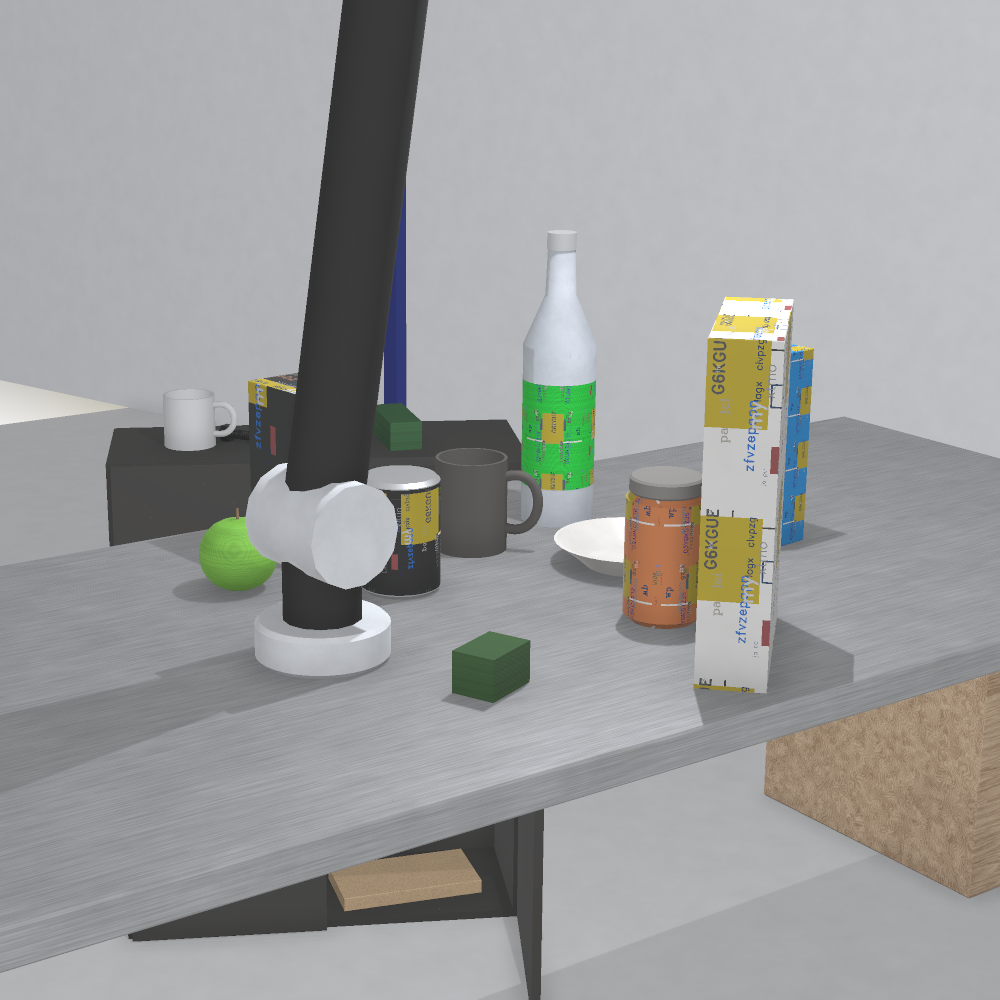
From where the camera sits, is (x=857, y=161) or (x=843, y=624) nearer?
(x=843, y=624)

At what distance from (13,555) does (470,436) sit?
231.7cm

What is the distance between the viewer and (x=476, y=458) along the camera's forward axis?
190.8 centimetres

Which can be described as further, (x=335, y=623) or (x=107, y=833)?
(x=335, y=623)

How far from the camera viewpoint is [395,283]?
5.192 metres

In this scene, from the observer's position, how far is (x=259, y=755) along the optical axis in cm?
140.0

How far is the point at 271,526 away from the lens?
5.079ft

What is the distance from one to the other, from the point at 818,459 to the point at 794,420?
14.84 inches

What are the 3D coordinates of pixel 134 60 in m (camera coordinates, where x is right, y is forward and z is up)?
(-1.197, 6.221, 1.439)

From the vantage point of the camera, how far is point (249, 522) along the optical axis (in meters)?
1.571

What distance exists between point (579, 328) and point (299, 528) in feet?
1.683

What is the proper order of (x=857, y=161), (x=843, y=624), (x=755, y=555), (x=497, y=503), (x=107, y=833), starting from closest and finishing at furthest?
1. (x=107, y=833)
2. (x=755, y=555)
3. (x=843, y=624)
4. (x=497, y=503)
5. (x=857, y=161)

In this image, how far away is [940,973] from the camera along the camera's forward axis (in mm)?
2960

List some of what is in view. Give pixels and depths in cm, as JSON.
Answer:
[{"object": "bottle", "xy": [559, 395], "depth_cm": 193.1}, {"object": "mug", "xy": [479, 502], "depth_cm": 185.2}]

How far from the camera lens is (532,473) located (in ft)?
6.446

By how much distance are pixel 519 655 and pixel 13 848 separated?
1.467 feet

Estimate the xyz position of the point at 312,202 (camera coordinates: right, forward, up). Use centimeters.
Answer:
(-58.0, 588.1, 92.1)

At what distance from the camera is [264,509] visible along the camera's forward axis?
155.7cm
